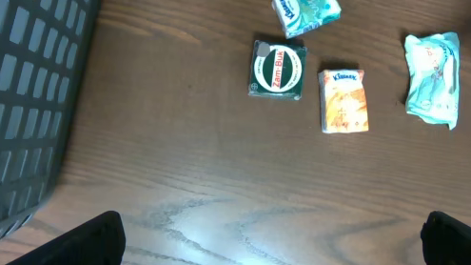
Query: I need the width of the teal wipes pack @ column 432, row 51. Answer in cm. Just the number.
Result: 5.5
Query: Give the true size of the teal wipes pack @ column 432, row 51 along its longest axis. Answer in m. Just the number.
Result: 0.111
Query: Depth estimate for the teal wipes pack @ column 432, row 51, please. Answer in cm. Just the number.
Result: 38.2
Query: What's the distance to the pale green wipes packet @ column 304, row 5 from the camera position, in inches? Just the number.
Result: 14.1
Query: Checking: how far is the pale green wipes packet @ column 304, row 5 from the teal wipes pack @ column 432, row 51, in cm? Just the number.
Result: 17.1
